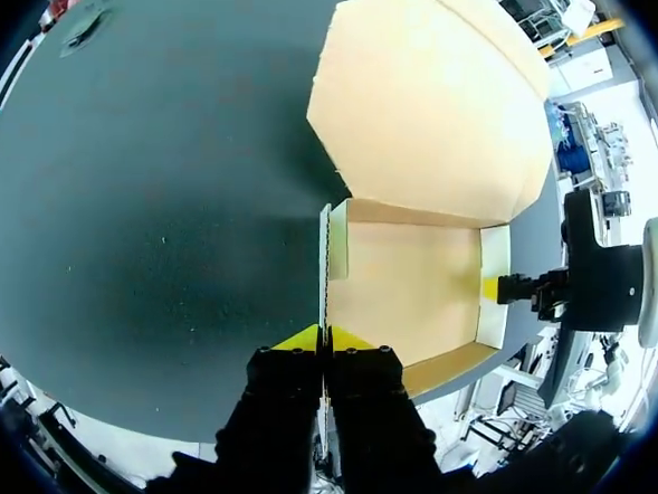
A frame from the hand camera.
The distance separating the spot at (384, 243) and the box located at (413, 291) is roughly 52 mm.
The box located at (413, 291) has a depth from the camera of 194 mm.
From the lens, the spot at (384, 243) is about 184 mm away.
The distance from the camera to the spot at (293, 85) comes out to 161 mm.
The real-world distance between the spot at (217, 220) and the spot at (439, 353) is approximately 236 mm.
Relative to the camera, the spot at (436, 340) sits at a depth of 204 mm.
